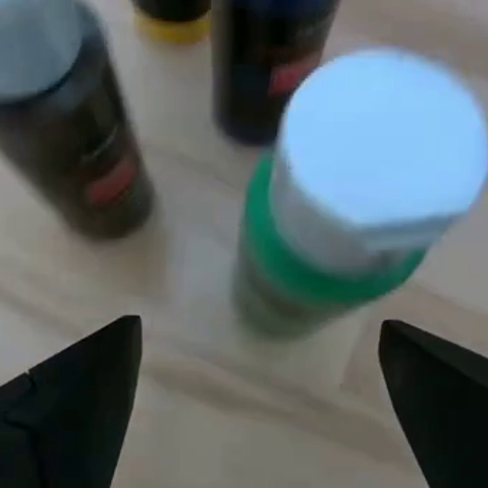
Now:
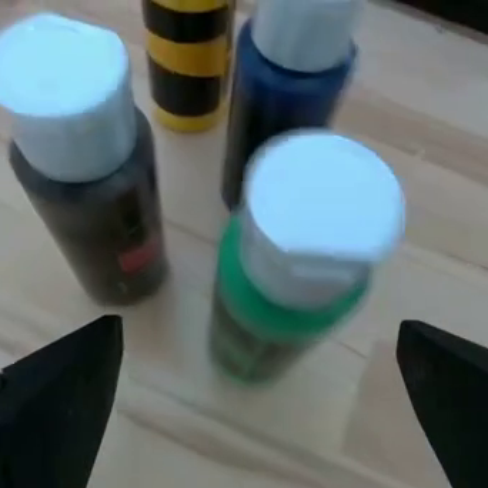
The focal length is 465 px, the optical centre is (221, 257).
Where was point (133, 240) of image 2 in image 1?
[100, 166]
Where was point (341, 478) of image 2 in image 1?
[343, 417]
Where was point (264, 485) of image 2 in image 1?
[261, 425]
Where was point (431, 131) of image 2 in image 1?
[457, 32]
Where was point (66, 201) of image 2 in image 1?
[13, 125]
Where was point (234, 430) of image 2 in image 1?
[229, 369]
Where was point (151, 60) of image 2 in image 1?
out of view
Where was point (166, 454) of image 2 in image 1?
[157, 395]
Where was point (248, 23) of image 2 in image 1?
out of view
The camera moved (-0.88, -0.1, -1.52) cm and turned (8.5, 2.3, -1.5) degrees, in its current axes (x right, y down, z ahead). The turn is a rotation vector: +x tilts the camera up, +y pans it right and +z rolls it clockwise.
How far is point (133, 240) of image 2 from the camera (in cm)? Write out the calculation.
Match in image 1: (100, 166)
Lens distortion: small
With the camera's turn undone = (100, 166) rotated by (-8.5, -2.3, 1.5) degrees = (84, 232)
Shift in x = 84 - 133 = -49 px
Pixels from centre = 84 - 221 = -137 px
Depth = (focal length · move right - pixels from centre · move ahead) / shift = (465 · (-0.88) - (-137) · (-1.52)) / (-49) = (-409.2 - 208.24) / (-49) = -617.44 / (-49) = 12.6 cm
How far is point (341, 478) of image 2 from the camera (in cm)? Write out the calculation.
Match in image 1: (343, 417)
Lens distortion: small
With the camera's turn undone = (343, 417) rotated by (-8.5, -2.3, 1.5) degrees = (325, 500)
Shift in y = 500 - 478 = 22 px
Pixels from centre = 500 - 257 = 243 px
Depth = (focal length · move down - pixels from centre · move ahead) / shift = (465 · (-0.1) - 243 · (-1.52)) / 22 = (-46.5 - (-369.36)) / 22 = 322.86 / 22 = 14.7 cm
